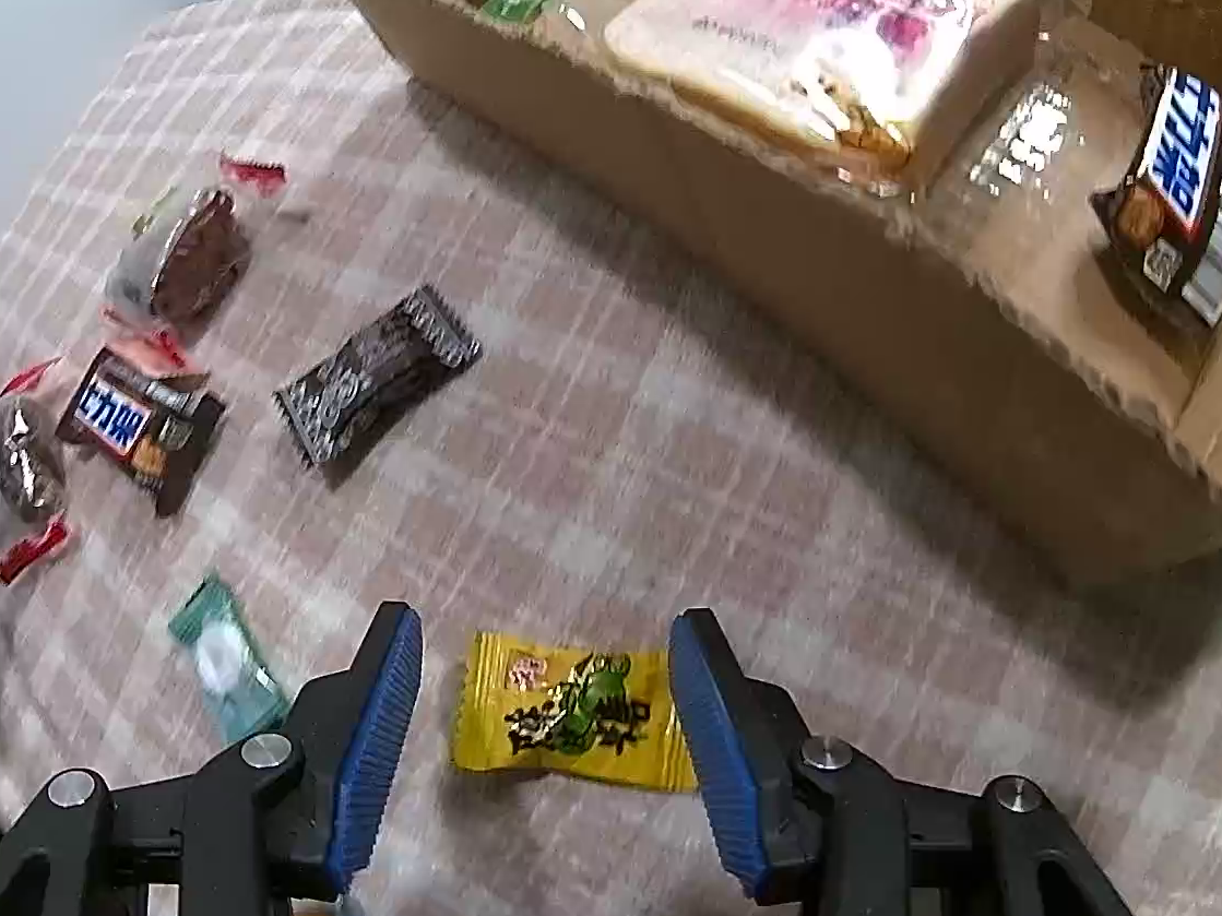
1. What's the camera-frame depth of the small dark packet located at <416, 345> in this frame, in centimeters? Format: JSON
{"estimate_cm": 16.1}
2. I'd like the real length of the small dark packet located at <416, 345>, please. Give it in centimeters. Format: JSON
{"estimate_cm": 5.1}
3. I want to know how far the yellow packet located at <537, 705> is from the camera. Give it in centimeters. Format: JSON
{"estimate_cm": 12.2}
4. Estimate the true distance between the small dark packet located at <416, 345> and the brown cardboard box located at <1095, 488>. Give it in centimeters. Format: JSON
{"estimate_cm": 14.4}
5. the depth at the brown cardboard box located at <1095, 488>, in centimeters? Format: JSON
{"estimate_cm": 6.9}
